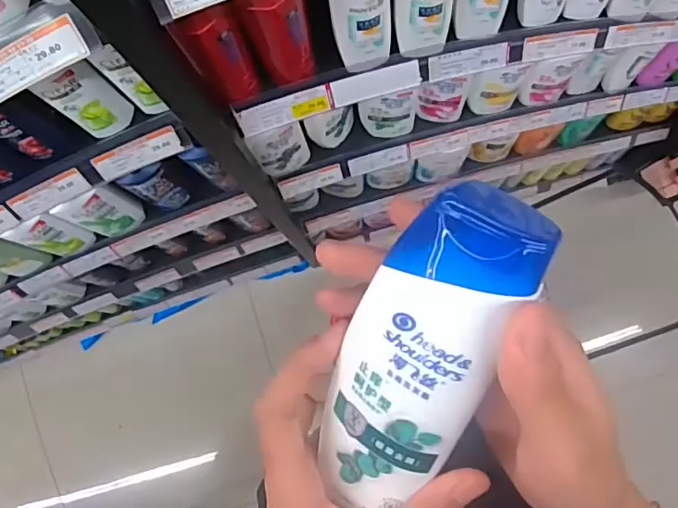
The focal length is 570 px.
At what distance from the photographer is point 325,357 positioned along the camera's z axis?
23.0 cm

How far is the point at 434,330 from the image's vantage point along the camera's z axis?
189 mm

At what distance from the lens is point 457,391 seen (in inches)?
7.61

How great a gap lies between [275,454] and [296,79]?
426mm

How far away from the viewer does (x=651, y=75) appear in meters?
0.78

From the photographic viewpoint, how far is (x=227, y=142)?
60.5 centimetres

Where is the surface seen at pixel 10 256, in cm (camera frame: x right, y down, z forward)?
(-48.8, -1.5, 75.2)

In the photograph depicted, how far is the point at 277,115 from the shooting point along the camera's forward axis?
1.941ft

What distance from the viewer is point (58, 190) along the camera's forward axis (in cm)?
56.8

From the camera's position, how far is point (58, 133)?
0.51 m

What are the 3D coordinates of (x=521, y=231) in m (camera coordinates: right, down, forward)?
(0.058, -0.008, 0.175)

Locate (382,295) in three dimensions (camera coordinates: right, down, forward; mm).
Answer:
(15, 15, 201)

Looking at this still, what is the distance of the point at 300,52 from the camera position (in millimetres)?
520
